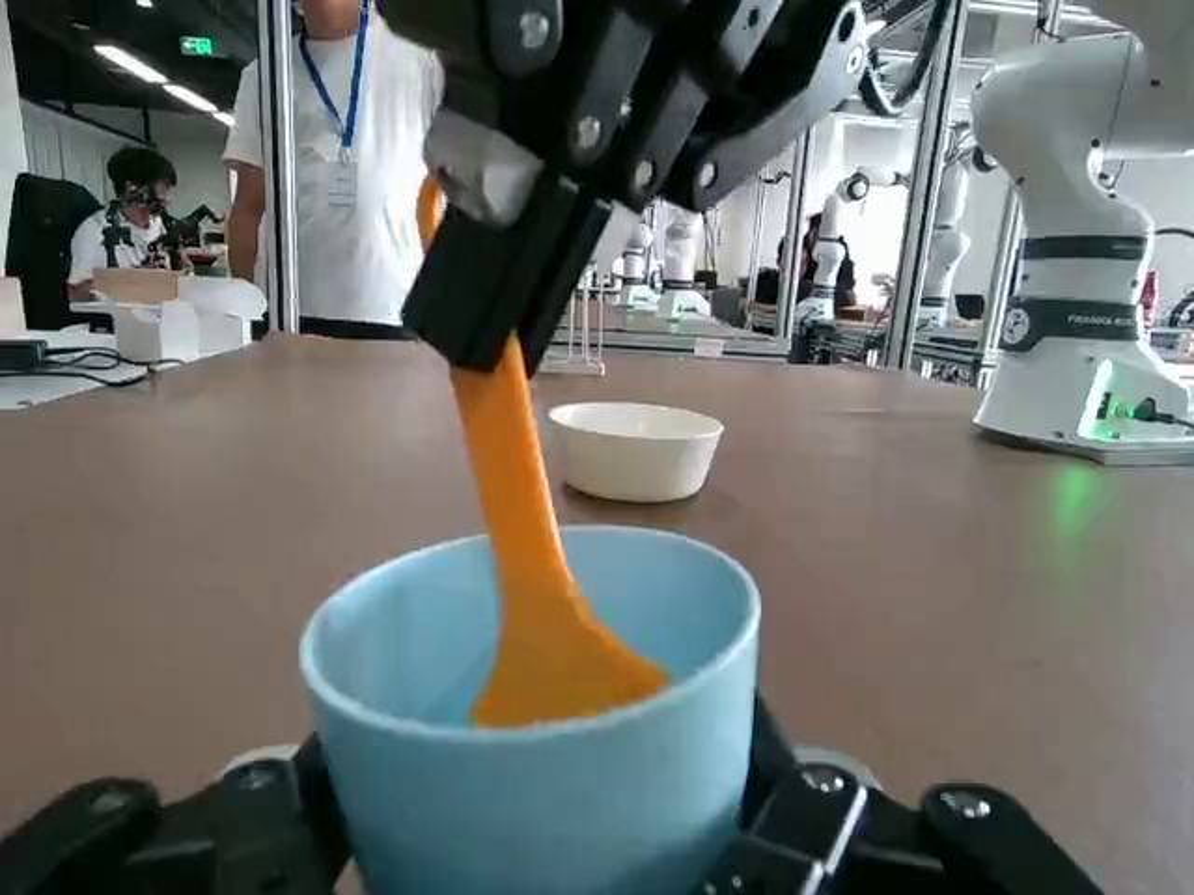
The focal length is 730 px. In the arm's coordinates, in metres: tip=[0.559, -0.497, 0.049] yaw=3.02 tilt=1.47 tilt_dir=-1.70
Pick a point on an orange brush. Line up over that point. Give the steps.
Orange brush: pixel (525, 543)
Where the gripper would land: (561, 692)
Error right in the picture ~ -0.007 m
Error up in the picture ~ -0.017 m, after correcting for the viewing angle (in raw pixels, the point is above the landing spot)
Picture right, in the arm's axes = (cos(yaw), sin(yaw)) = (cos(3.02), sin(3.02)) = (-0.993, 0.121)
Picture up, in the arm's axes = (-sin(yaw), cos(yaw)) = (-0.121, -0.993)
Move = error right * picture right + error up * picture up = -0.007 * (-0.993, 0.121) + (-0.017) * (-0.121, -0.993) = (0.009, 0.016) m
Goal = tip + move = (0.559, -0.497) + (0.009, 0.016) = (0.568, -0.481) m
Distance to move = sqrt(0.009**2 + 0.016**2) = 0.018 m
Lined up before the move (within 0.02 m)? 0.018 < 0.02, so yes
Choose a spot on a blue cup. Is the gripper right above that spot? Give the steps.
Blue cup: pixel (532, 748)
Where the gripper would land: (561, 692)
Error right in the picture ~ 0.000 m
Error up in the picture ~ -0.066 m
Picture right, in the arm's axes = (cos(yaw), sin(yaw)) = (cos(3.02), sin(3.02)) = (-0.993, 0.121)
Picture up, in the arm's axes = (-sin(yaw), cos(yaw)) = (-0.121, -0.993)
Move = error right * picture right + error up * picture up = 0.000 * (-0.993, 0.121) + (-0.066) * (-0.121, -0.993) = (0.008, 0.066) m
Goal = tip + move = (0.559, -0.497) + (0.008, 0.066) = (0.567, -0.431) m
Distance to move = sqrt(0.008**2 + 0.066**2) = 0.066 m
Lined up (within 0.02 m)? 0.066 >= 0.02, so no
